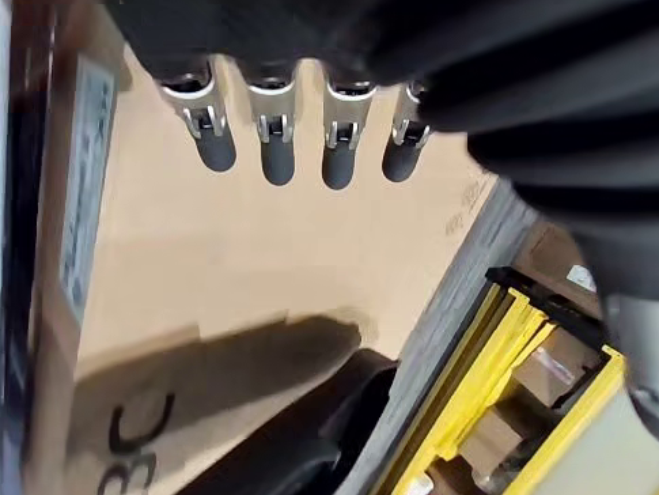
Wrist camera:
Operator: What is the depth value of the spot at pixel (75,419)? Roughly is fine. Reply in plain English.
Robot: The camera is 22 cm from the spot at pixel (75,419).
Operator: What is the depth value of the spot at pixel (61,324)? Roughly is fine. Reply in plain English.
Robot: The camera is 21 cm from the spot at pixel (61,324).
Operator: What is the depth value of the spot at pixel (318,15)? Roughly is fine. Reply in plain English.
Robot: The camera is 7 cm from the spot at pixel (318,15).
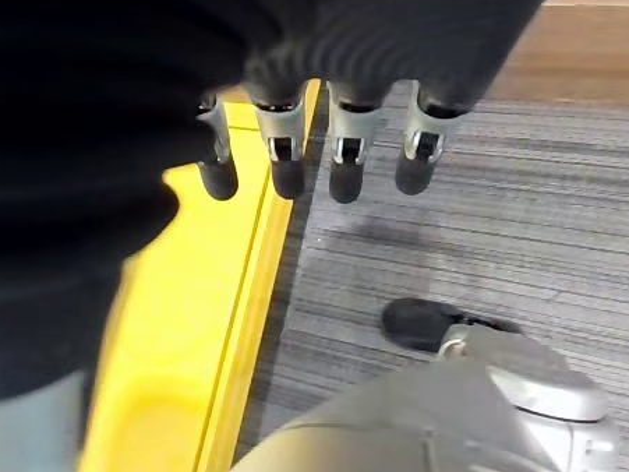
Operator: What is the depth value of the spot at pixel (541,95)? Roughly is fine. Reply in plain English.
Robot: The camera is 60 cm from the spot at pixel (541,95).
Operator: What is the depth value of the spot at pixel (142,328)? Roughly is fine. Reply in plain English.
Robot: The camera is 44 cm from the spot at pixel (142,328).
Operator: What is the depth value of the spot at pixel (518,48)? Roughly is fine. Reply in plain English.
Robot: The camera is 52 cm from the spot at pixel (518,48).
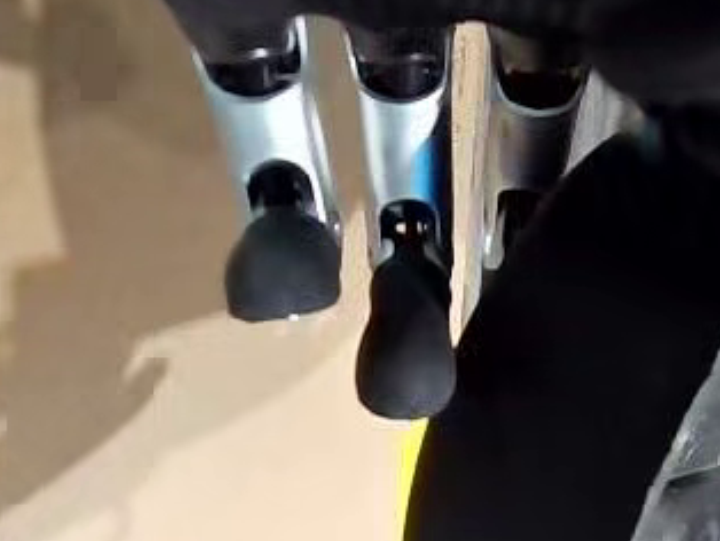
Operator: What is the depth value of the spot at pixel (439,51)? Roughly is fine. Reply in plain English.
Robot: The camera is 11 cm from the spot at pixel (439,51).
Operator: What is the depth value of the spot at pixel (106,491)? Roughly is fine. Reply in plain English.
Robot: The camera is 26 cm from the spot at pixel (106,491).
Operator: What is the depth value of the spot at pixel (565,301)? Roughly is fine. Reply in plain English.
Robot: The camera is 10 cm from the spot at pixel (565,301).
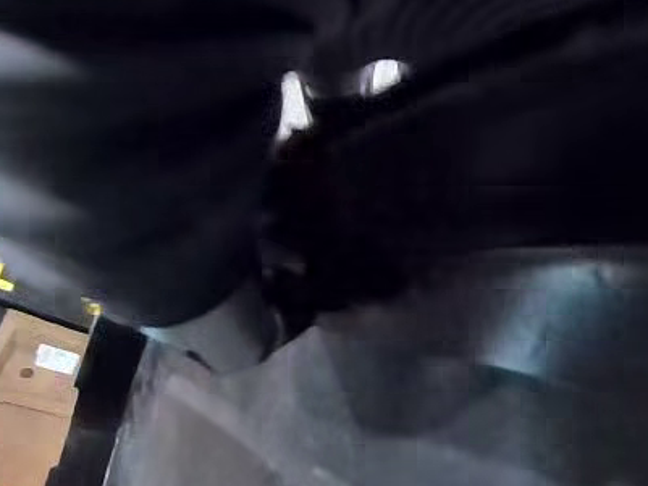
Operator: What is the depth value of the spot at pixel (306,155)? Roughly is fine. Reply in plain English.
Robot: The camera is 9 cm from the spot at pixel (306,155).
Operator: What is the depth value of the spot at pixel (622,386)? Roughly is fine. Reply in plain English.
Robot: The camera is 9 cm from the spot at pixel (622,386).
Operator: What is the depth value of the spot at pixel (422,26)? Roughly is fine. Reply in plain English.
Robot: The camera is 7 cm from the spot at pixel (422,26).
